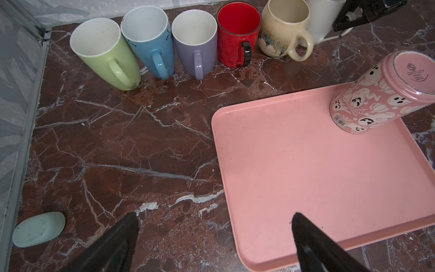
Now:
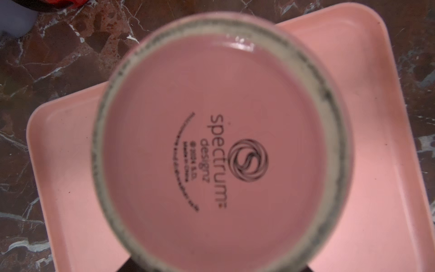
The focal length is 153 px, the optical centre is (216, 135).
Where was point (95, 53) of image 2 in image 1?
[246, 87]
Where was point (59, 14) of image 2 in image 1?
[225, 69]
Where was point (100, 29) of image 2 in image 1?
[248, 78]
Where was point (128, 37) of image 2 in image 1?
[264, 82]
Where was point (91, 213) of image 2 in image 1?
[246, 172]
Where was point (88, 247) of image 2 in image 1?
[244, 195]
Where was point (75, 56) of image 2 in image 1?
[234, 88]
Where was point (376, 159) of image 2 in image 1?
[396, 141]
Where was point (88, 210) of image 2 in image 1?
[244, 170]
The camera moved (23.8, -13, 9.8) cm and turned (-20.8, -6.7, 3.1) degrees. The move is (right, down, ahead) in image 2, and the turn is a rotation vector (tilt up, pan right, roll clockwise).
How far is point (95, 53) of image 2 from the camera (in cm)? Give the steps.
In image 1: (246, 87)
Lens distortion: small, but non-square pixels can throw off triangulation
Depth by eye ~ 18.0 cm
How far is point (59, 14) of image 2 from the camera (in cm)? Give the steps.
In image 1: (225, 69)
Lens distortion: small, but non-square pixels can throw off triangulation
Depth by eye ~ 18.4 cm
